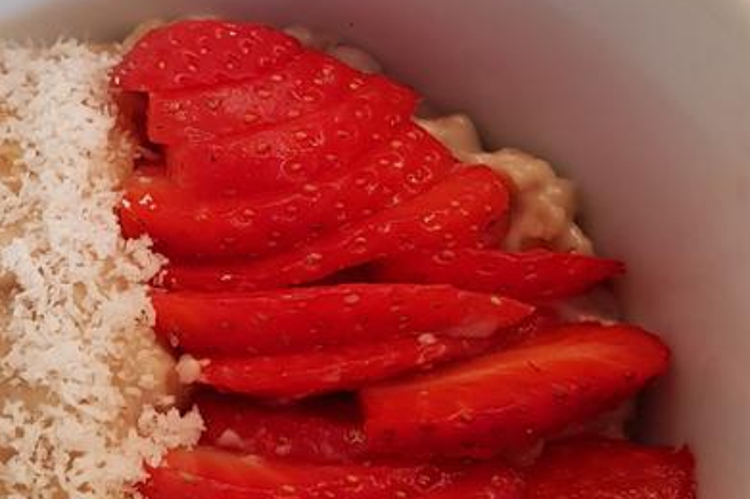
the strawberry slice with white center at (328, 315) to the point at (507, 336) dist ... 2.0 cm
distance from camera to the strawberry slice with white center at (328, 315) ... 22.6 cm
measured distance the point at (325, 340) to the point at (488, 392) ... 1.8 cm
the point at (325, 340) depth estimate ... 22.7 cm
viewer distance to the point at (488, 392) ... 22.2 cm
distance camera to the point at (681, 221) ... 23.3 cm
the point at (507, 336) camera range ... 23.1 cm
